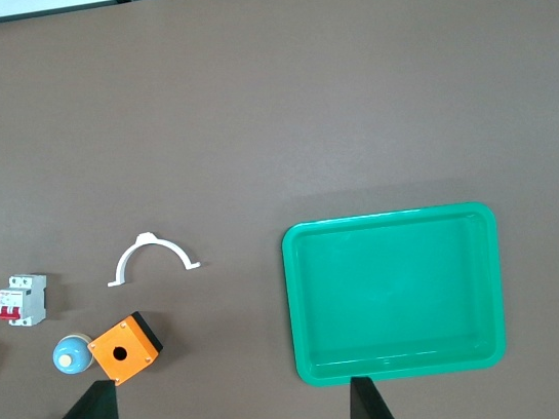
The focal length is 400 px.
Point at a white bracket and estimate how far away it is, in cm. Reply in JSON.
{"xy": [147, 238], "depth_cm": 63.6}
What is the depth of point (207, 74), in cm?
63.0
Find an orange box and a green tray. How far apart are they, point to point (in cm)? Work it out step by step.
Orange box: at (128, 347), depth ≈ 59.5 cm
Green tray: at (395, 291), depth ≈ 64.3 cm
Difference in the image plane ≈ 42.5 cm
Depth difference = 64.3 − 59.5 = 4.8 cm
Total distance = √(difference in the image plane² + depth difference²) = √(42.5² + 4.8²) = 42.8 cm
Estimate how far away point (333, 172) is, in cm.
63.5
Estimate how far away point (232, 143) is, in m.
0.636
